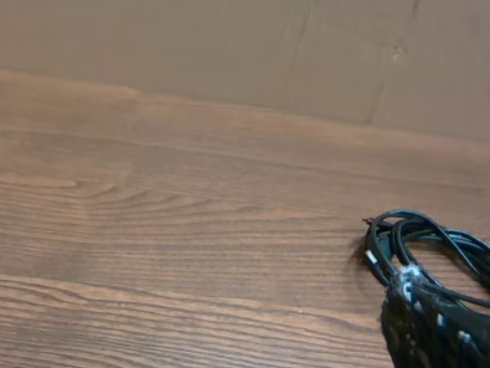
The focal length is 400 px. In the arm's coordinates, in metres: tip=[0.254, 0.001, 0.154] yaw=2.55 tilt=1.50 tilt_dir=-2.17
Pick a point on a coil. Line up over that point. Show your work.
Coil: pixel (445, 256)
Where the gripper would land: below the image
Gap right in the image ≈ 0.273 m
Gap up in the image ≈ 0.217 m
Image right, in the arm's axes = (cos(yaw), sin(yaw)) = (cos(2.55), sin(2.55)) = (-0.830, 0.558)
Image up, in the arm's axes = (-sin(yaw), cos(yaw)) = (-0.558, -0.830)
Move = gap right × image right + gap up × image up = 0.273 × (-0.830, 0.558) + 0.217 × (-0.558, -0.830) = (-0.348, -0.028) m
Target = tip + move = (0.254, 0.001) + (-0.348, -0.028) = (-0.094, -0.027) m
Length of the move = √((-0.348)² + (-0.028)²) = 0.349 m
Already lined up (within 0.02 m)? 0.349 ≥ 0.02, so no
